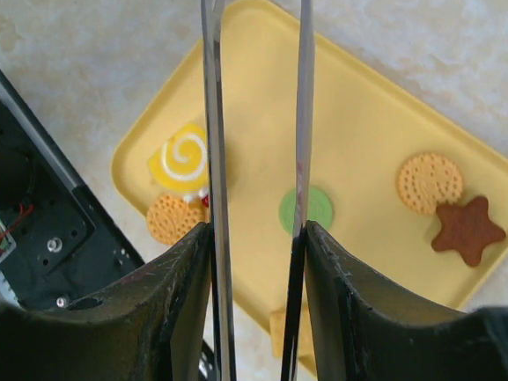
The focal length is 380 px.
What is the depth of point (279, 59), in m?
0.339
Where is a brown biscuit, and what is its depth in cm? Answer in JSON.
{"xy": [430, 178], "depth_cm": 29.0}
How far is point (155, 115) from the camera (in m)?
0.357
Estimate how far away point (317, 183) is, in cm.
31.9
